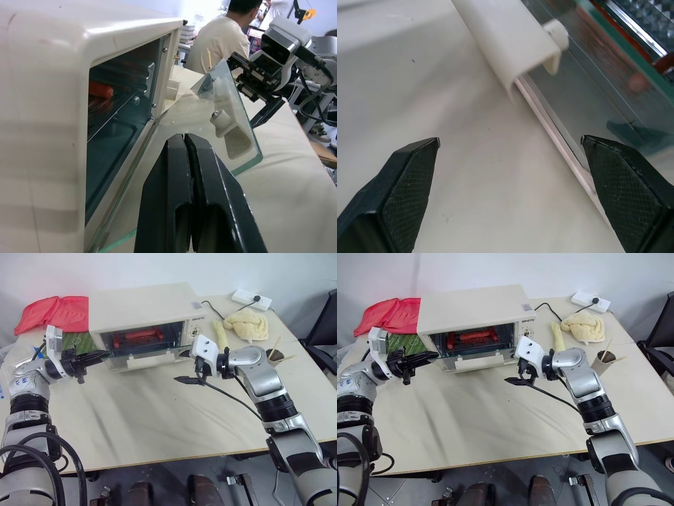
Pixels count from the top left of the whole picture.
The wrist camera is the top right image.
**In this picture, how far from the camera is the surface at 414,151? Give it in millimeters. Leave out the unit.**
75

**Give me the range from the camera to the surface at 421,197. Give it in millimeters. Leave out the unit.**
78

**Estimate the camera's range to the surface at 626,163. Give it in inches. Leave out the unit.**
3

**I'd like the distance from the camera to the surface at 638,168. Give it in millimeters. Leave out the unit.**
65

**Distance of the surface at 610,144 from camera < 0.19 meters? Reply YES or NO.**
YES

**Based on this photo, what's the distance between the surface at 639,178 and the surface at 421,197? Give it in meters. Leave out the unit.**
0.07

